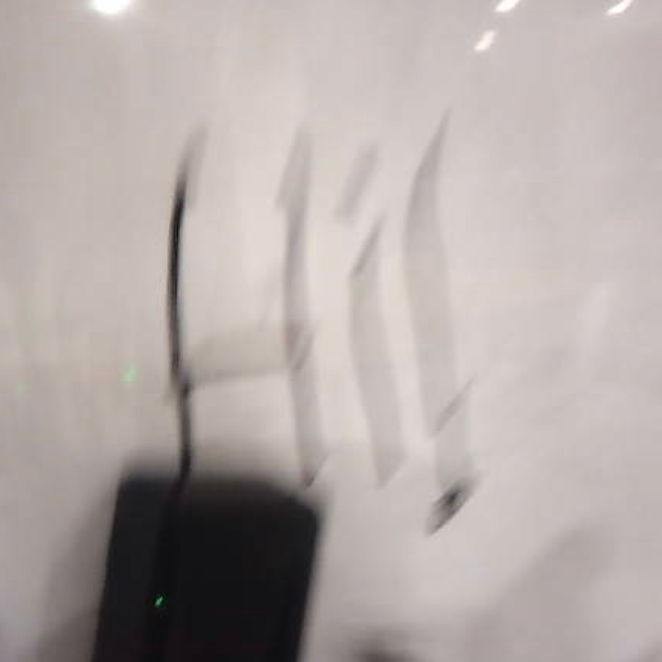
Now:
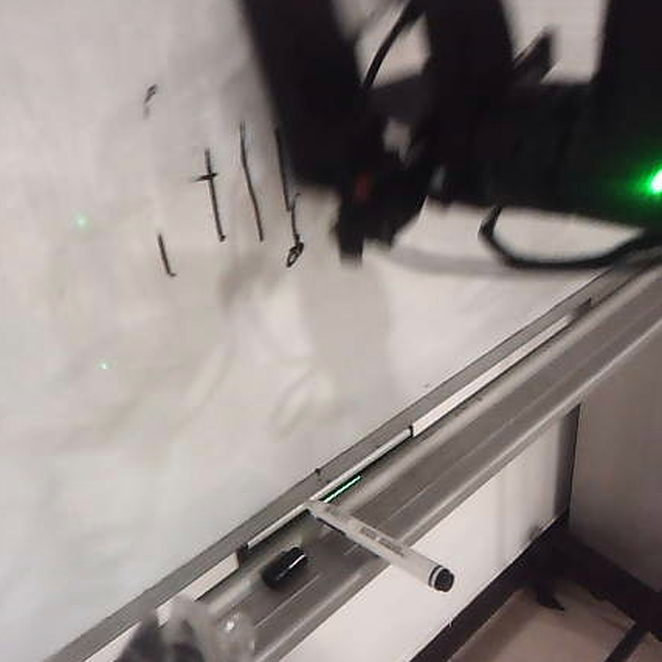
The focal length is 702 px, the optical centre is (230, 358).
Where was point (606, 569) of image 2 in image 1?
out of view
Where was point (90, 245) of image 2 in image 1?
[27, 462]
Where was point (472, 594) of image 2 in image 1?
out of view
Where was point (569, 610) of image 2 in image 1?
out of view
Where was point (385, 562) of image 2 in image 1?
out of view
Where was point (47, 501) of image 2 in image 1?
out of view
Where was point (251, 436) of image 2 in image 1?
out of view
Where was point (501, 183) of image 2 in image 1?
moved
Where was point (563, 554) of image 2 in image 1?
out of view
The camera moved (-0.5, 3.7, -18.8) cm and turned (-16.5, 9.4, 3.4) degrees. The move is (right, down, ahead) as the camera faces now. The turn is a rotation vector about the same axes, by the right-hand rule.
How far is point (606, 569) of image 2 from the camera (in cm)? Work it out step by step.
Match in image 1: out of view, so can't triangulate
Depth by eye ≈ 157.0 cm
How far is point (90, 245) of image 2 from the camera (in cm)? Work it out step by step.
Match in image 1: (27, 462)
Lens distortion: small
Corrected for the turn = (27, 462) rotated by (16.5, -9.4, -3.4) degrees = (-104, 274)
Disparity in x = -104 - 90 = -194 px
Pixels from centre = -104 - 230 = -334 px
Depth = (focal length × move right - pixels from centre × move ahead) / disparity = (702 × (-0.5) - (-334) × (-18.8)) / (-194) = (-351 - 6279.2) / (-194) = -6630.2 / (-194) = 34.2 cm
